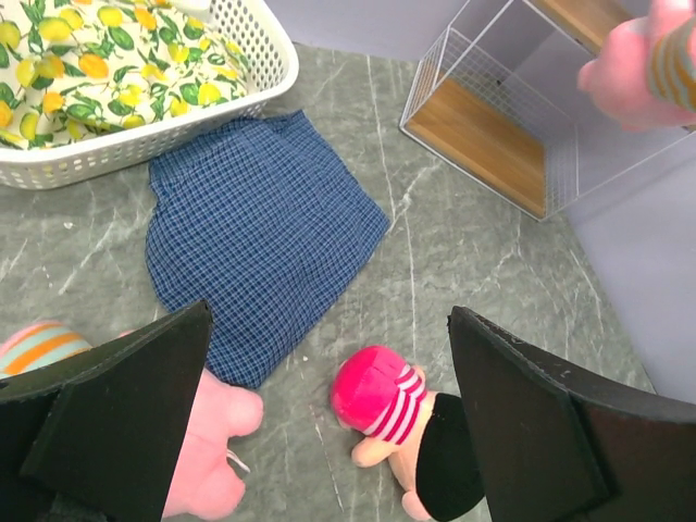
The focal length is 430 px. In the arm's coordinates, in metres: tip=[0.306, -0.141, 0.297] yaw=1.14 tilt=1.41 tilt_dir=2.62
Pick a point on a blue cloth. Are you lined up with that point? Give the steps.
Blue cloth: at (264, 227)
Going straight down, the gripper lands at: (212, 407)
Error right in the picture ≈ 0.030 m
Error up in the picture ≈ 0.180 m
Picture right, in the arm's axes = (cos(yaw), sin(yaw)) = (cos(1.14), sin(1.14)) = (0.418, 0.909)
Picture up, in the arm's axes = (-sin(yaw), cos(yaw)) = (-0.909, 0.418)
Move = error right * picture right + error up * picture up = 0.030 * (0.418, 0.909) + 0.180 * (-0.909, 0.418) = (-0.151, 0.103) m
Target = tip + move = (0.306, -0.141) + (-0.151, 0.103) = (0.155, -0.038) m
Distance to move = sqrt((-0.151)^2 + 0.103^2) = 0.183 m
Lined up (within 0.02 m)? 0.183 >= 0.02, so no
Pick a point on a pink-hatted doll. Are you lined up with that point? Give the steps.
Pink-hatted doll: at (411, 424)
Going straight down, the gripper lands at: (212, 407)
Error right in the picture ≈ 0.184 m
Error up in the picture ≈ 0.003 m
Picture right, in the arm's axes = (cos(yaw), sin(yaw)) = (cos(1.14), sin(1.14)) = (0.418, 0.909)
Picture up, in the arm's axes = (-sin(yaw), cos(yaw)) = (-0.909, 0.418)
Move = error right * picture right + error up * picture up = 0.184 * (0.418, 0.909) + 0.003 * (-0.909, 0.418) = (0.074, 0.169) m
Target = tip + move = (0.306, -0.141) + (0.074, 0.169) = (0.380, 0.028) m
Distance to move = sqrt(0.074^2 + 0.169^2) = 0.184 m
Lined up (within 0.02 m)? 0.184 >= 0.02, so no
